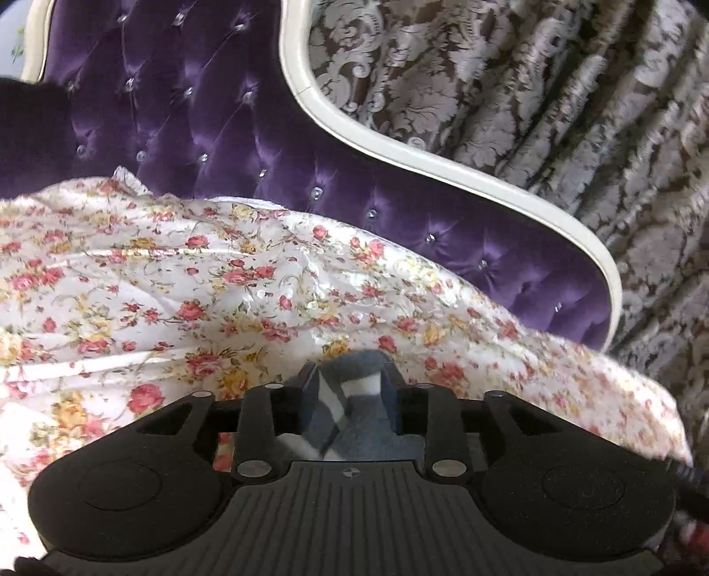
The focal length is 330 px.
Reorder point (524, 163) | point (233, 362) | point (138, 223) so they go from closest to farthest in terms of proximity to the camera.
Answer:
point (233, 362), point (138, 223), point (524, 163)

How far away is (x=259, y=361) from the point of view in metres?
0.23

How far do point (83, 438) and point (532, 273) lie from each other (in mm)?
589

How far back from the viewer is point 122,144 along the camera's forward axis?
1.214 ft

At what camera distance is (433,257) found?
48.4cm

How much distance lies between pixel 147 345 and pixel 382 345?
0.20 meters

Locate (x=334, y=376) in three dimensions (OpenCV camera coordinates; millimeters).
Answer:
(-11, 56, 226)

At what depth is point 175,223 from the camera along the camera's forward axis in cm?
33.1

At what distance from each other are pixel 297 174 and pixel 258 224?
4.55 inches

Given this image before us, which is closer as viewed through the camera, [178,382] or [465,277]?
[178,382]

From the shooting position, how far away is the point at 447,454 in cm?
6.4

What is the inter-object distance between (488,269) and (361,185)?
0.23 m

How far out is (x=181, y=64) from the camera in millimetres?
344

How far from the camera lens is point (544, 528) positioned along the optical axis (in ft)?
0.13

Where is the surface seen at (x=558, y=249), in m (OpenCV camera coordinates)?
(0.352, -0.079, 0.476)

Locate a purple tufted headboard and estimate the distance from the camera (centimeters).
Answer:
(199,111), 39.3 centimeters

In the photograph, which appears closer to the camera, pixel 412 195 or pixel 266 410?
pixel 266 410

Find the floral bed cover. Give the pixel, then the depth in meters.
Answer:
[177, 288], 0.264 meters

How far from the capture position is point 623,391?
0.46 metres

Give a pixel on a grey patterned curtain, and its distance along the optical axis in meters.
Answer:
(575, 111), 0.365 meters
